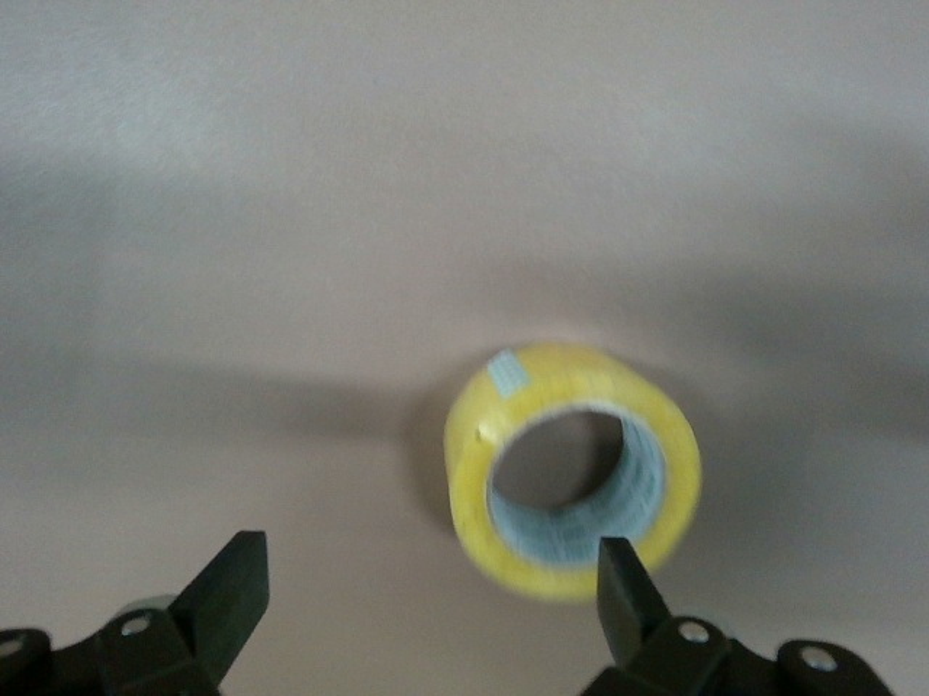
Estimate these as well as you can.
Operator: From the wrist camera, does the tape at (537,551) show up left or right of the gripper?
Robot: right
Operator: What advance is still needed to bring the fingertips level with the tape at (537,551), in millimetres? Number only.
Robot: 87
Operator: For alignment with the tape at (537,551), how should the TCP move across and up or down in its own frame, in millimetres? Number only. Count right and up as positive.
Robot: [41, -35]
